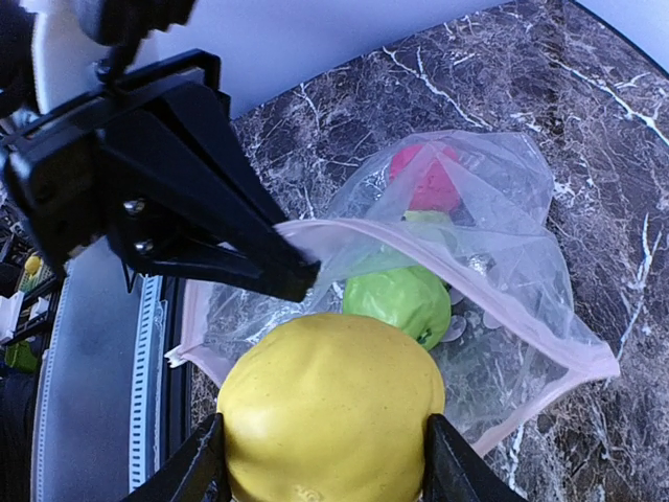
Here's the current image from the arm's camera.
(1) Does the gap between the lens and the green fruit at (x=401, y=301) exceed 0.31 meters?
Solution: No
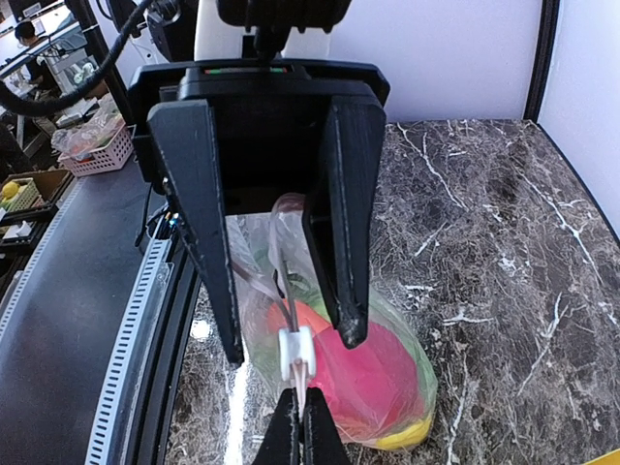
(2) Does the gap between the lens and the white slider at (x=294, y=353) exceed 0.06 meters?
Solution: Yes
